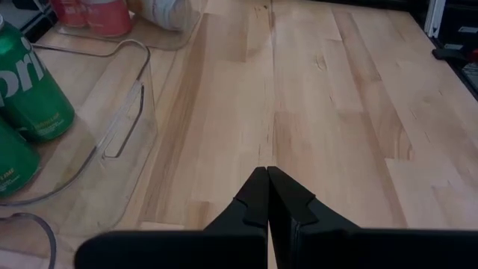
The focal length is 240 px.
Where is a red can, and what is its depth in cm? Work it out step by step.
Position in the image: (108, 18)
Edges: (87, 18), (130, 18)
Apparent size = 130 - 87 = 43 px
True size ≈ 6.6 cm
Depth = focal length * true size / apparent size = 240 * 6.6 / 43 = 36.8 cm
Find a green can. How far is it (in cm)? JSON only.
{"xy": [37, 110], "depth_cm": 25.0}
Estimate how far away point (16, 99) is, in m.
0.23
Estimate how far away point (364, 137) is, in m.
0.33
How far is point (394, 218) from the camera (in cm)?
25.9
